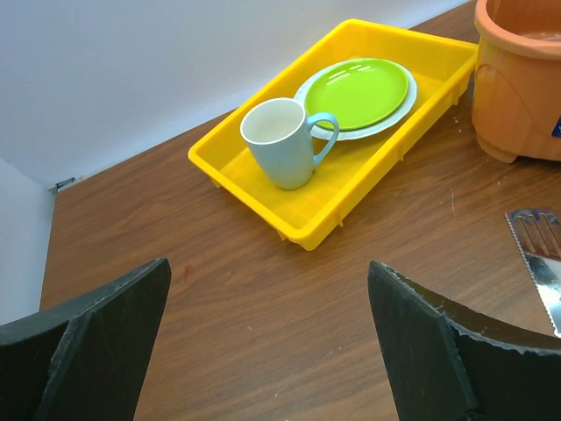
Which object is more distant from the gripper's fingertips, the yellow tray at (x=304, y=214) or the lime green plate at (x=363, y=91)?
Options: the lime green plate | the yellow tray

the lime green plate

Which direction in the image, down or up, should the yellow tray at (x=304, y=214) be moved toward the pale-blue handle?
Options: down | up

up

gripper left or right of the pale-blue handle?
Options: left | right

left

